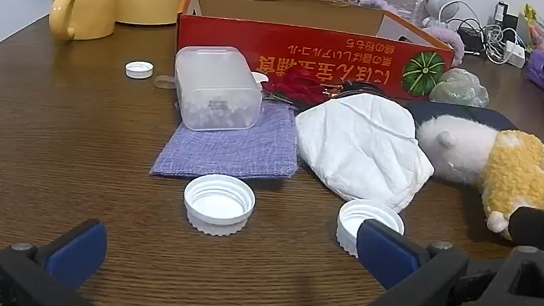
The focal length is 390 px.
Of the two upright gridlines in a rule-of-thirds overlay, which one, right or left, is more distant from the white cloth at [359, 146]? Left.
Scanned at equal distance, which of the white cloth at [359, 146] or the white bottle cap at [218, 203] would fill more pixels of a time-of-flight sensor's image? The white cloth.
